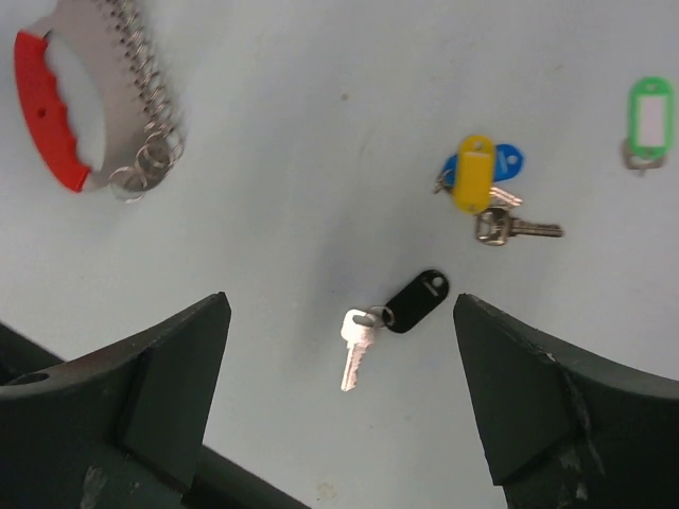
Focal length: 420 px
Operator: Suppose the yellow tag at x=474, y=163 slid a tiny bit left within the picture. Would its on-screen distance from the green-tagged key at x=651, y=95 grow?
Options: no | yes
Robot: yes
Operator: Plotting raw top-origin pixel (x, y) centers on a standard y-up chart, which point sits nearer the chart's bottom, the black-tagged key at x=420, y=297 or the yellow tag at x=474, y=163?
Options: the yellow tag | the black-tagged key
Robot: the yellow tag
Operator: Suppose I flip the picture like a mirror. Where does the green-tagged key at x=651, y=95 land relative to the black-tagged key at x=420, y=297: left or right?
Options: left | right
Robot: left
